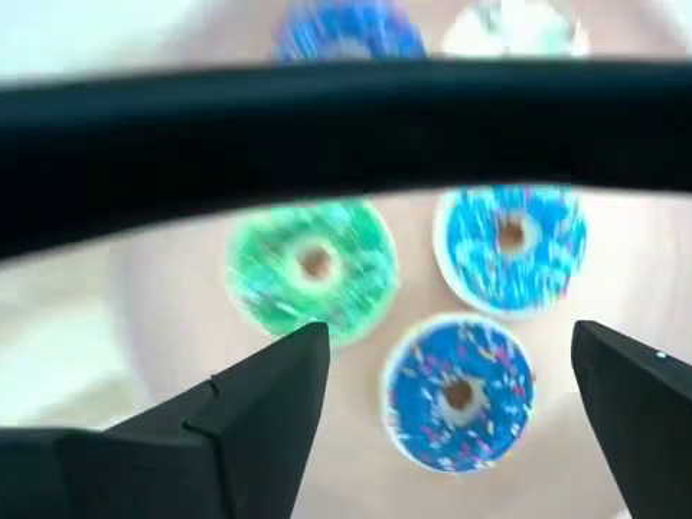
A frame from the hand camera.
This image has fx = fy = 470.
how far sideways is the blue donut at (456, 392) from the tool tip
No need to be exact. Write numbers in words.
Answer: five millimetres right
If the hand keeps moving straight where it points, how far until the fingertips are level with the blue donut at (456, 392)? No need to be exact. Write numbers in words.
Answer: forty millimetres
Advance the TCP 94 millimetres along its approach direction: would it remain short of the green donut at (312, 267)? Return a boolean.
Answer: false
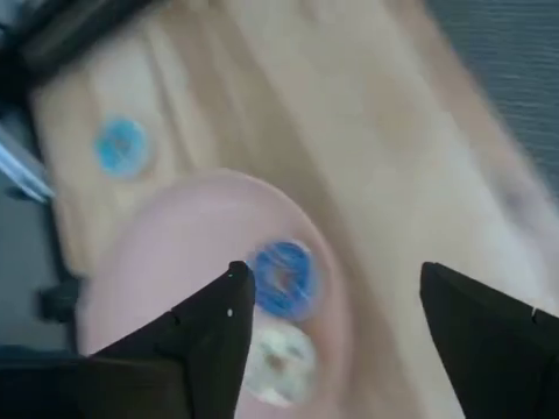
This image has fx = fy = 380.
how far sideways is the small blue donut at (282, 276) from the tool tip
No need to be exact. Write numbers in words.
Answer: twenty-two millimetres left
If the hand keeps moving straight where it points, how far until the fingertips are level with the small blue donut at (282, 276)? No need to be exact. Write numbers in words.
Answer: ninety-eight millimetres
